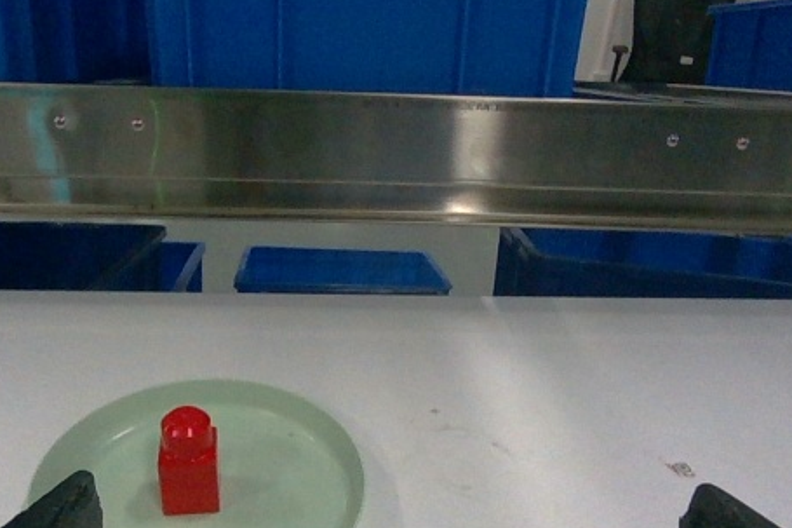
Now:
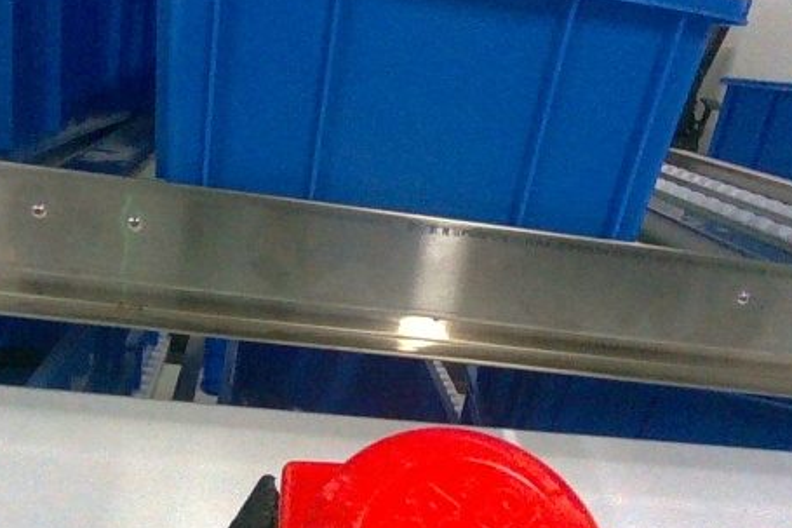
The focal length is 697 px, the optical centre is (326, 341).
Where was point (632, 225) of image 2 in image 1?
[562, 88]
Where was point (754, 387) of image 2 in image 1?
[698, 229]
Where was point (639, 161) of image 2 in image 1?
[556, 27]
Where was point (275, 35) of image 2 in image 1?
out of view
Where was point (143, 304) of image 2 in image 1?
[153, 197]
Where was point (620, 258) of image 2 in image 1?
[552, 116]
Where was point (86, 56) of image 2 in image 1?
[95, 22]
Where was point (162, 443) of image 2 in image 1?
[182, 321]
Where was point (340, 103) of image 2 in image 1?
[294, 5]
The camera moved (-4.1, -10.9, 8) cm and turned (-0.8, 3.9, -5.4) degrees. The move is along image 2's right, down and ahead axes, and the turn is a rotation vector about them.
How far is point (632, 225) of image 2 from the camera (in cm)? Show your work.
Match in image 1: (562, 88)
Lens distortion: small
Without the rotation = (562, 88) rotated by (0.8, -3.9, 5.4) degrees = (534, 103)
Shift in y = 103 - 225 = -122 px
Pixels from centre = 103 - 341 = -238 px
Depth = (focal length · move down - pixels from centre · move ahead) / shift = (697 · (-10.9) - (-238) · 8) / (-122) = (-7597.3 - (-1904)) / (-122) = -5693.3 / (-122) = 46.7 cm
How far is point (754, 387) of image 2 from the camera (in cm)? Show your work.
Match in image 1: (698, 229)
Lens distortion: small
Without the rotation = (698, 229) rotated by (0.8, -3.9, 5.4) degrees = (649, 255)
Shift in y = 255 - 387 = -132 px
Pixels from centre = 255 - 341 = -86 px
Depth = (focal length · move down - pixels from centre · move ahead) / shift = (697 · (-10.9) - (-86) · 8) / (-132) = (-7597.3 - (-688)) / (-132) = -6909.3 / (-132) = 52.3 cm
